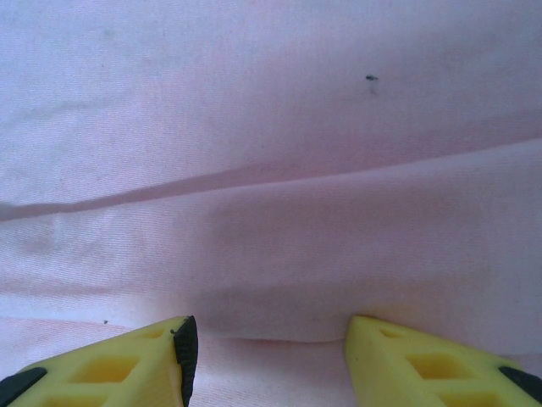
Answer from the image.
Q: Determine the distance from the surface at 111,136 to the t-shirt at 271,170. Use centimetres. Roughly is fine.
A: 6 centimetres
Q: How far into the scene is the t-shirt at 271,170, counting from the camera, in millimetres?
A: 102 millimetres
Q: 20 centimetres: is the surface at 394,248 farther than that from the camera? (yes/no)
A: no
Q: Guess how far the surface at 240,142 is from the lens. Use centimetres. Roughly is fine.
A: 11 centimetres
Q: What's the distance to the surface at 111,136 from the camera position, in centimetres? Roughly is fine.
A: 12 centimetres
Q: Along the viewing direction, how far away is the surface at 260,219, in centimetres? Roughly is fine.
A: 10 centimetres
